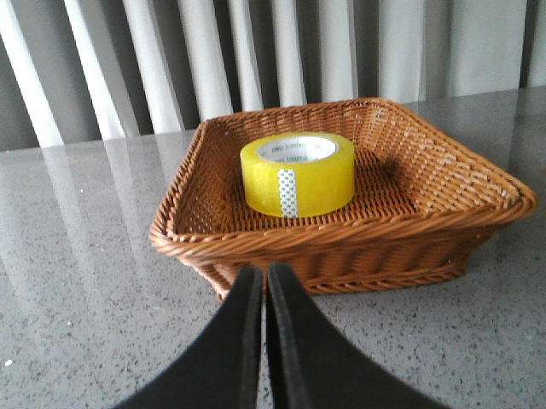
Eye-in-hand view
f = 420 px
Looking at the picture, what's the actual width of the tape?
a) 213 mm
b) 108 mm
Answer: b) 108 mm
